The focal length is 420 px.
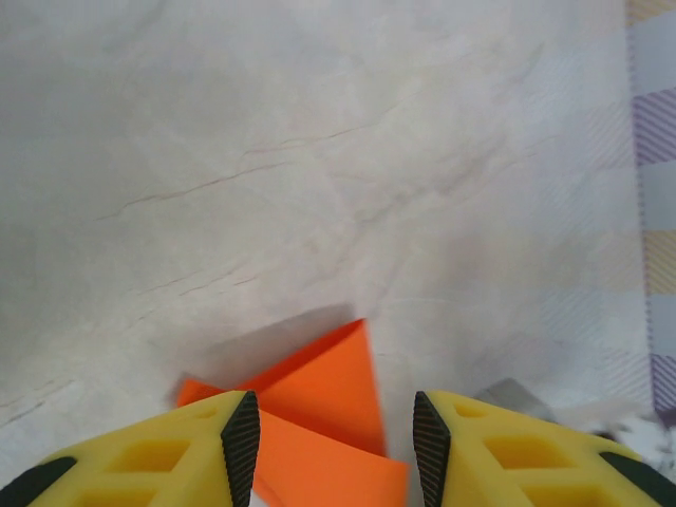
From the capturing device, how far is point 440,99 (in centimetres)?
23.0

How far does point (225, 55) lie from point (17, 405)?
4.90 inches

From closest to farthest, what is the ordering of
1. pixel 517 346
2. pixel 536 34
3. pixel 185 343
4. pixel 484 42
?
pixel 185 343
pixel 484 42
pixel 517 346
pixel 536 34

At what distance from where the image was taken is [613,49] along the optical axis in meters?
0.430

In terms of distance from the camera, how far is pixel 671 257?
0.534 meters

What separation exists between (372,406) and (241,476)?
0.114 metres

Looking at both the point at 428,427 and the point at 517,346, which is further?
the point at 517,346

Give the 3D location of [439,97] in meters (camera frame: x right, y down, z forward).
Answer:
(0.060, -0.087, 0.229)

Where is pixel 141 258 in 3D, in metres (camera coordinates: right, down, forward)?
(-0.059, 0.001, 0.127)

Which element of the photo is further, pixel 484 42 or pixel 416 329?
pixel 484 42

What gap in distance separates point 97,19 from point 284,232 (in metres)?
0.089

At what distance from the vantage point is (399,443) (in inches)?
8.08

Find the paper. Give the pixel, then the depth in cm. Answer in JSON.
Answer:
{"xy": [326, 391], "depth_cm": 16.6}

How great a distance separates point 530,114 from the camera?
30.3 centimetres

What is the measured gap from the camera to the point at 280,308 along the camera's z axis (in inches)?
6.30

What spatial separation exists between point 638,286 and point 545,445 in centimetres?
53.1

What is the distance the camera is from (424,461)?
8.6 centimetres

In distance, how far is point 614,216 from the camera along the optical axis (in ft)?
1.404
